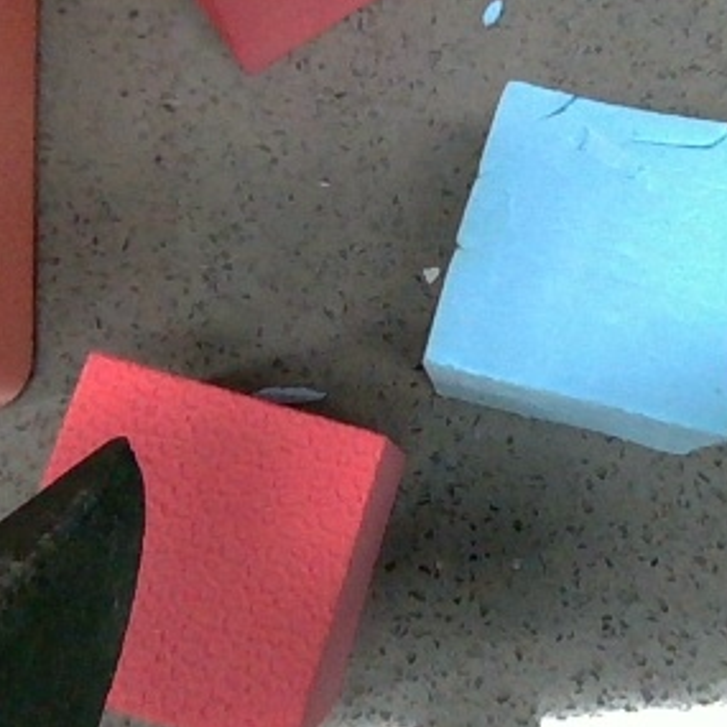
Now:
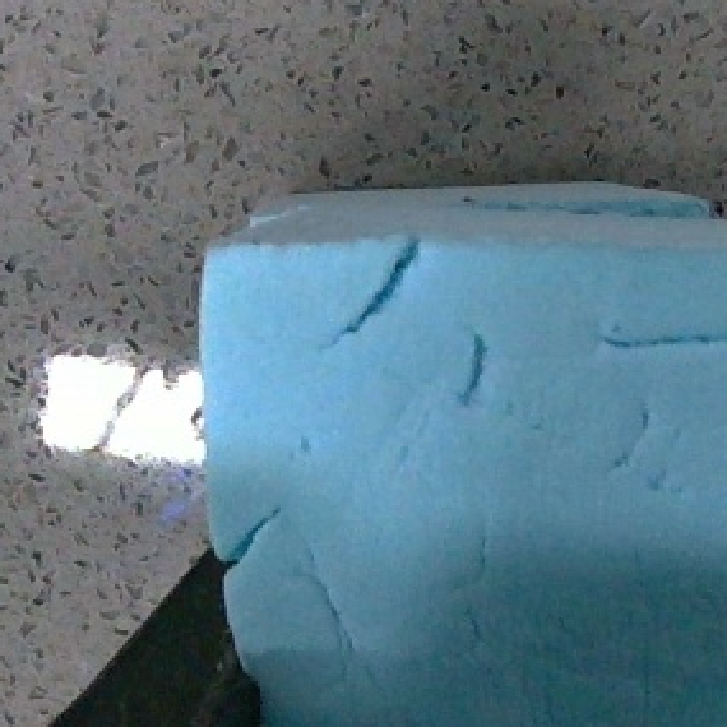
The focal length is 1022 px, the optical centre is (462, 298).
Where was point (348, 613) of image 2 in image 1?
moved
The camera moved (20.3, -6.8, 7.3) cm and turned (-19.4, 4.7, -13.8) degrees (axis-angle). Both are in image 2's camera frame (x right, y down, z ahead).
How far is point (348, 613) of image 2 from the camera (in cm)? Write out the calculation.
Match in image 1: it moved, so can't triangulate
Depth by eye ≈ 7.0 cm
